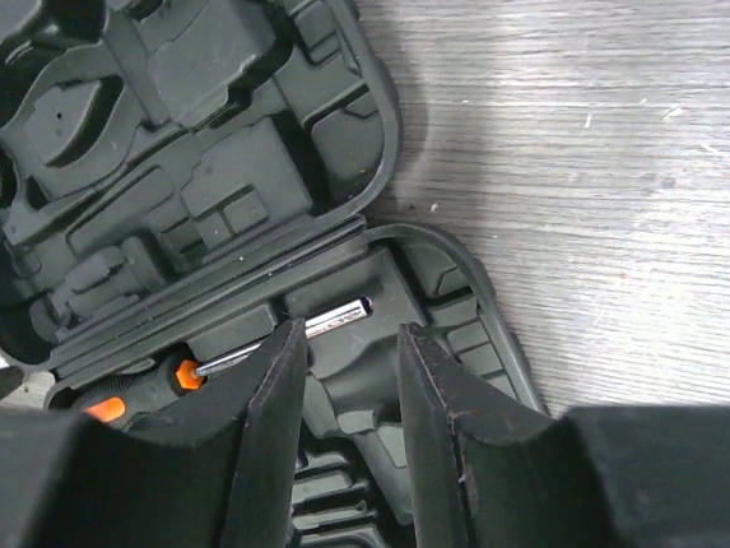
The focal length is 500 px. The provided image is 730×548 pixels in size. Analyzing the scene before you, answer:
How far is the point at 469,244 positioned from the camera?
0.657 feet

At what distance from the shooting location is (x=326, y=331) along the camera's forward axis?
0.214 metres

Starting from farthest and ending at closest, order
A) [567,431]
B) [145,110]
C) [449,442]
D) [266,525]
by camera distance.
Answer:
[145,110] → [266,525] → [449,442] → [567,431]

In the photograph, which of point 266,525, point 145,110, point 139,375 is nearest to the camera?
point 266,525

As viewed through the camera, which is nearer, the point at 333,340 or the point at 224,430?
the point at 224,430

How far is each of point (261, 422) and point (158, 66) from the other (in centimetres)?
16.4

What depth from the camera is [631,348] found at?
0.631ft

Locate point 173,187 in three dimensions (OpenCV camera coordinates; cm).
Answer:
(-8.8, -4.0, 22.8)

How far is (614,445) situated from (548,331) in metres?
0.177

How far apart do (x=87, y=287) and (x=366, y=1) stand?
181mm

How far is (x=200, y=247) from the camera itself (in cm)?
23.4

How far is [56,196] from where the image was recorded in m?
0.250

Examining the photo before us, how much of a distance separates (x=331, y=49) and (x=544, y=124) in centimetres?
8.3

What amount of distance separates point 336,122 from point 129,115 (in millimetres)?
100

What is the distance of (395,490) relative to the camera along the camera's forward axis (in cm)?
23.6

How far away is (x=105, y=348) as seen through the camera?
0.240m

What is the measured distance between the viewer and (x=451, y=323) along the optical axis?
0.203 meters

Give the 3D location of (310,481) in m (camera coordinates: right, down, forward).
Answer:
(-0.026, 0.096, 0.232)

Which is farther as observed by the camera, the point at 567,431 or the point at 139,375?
the point at 139,375

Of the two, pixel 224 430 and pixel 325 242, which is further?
pixel 325 242

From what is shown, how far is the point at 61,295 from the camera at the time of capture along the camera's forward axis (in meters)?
0.254

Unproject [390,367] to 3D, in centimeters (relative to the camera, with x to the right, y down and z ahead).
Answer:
(1.1, 4.0, 21.5)

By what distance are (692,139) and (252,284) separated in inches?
6.52
